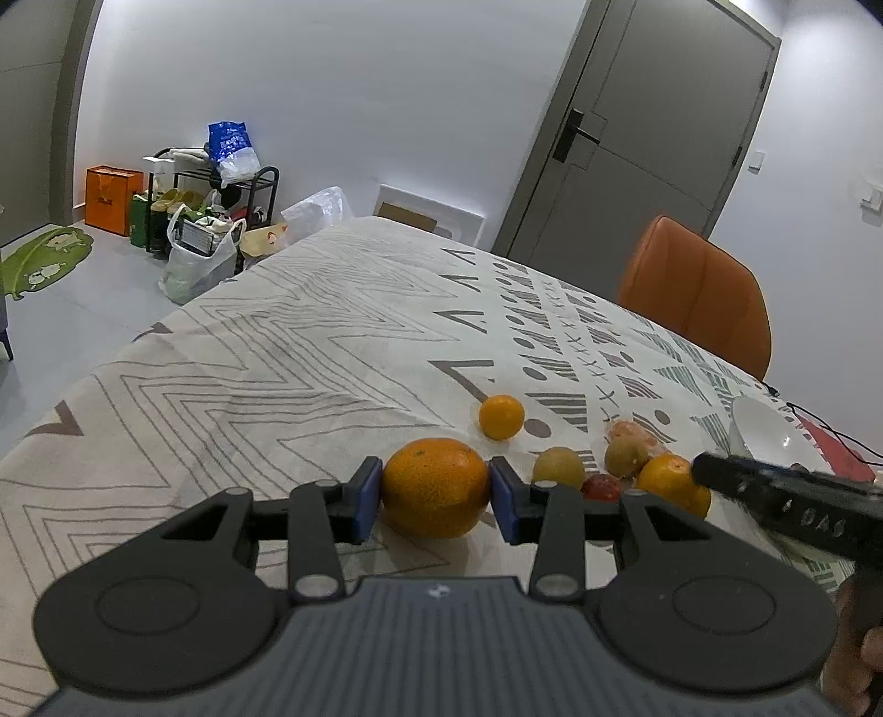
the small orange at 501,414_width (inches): 1.0
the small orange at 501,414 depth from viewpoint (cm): 22.0
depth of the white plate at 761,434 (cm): 31.6
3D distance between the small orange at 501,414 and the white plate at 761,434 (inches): 12.3
